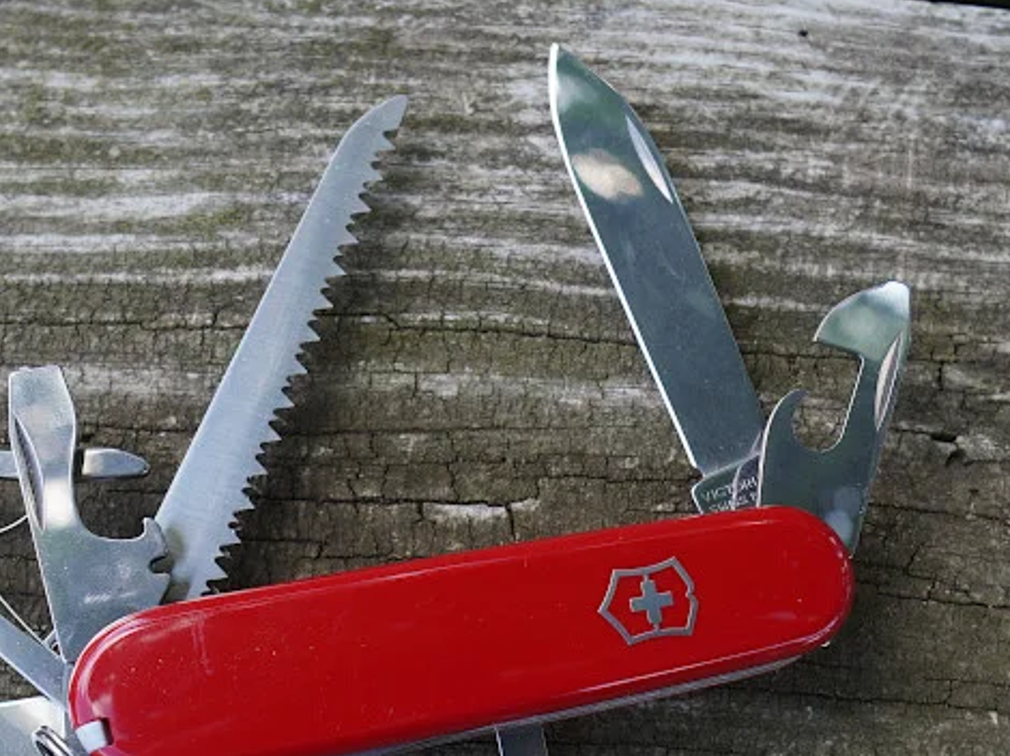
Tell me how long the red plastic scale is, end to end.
I'd guess 3.5 in.
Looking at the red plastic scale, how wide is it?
0.8 in or so.
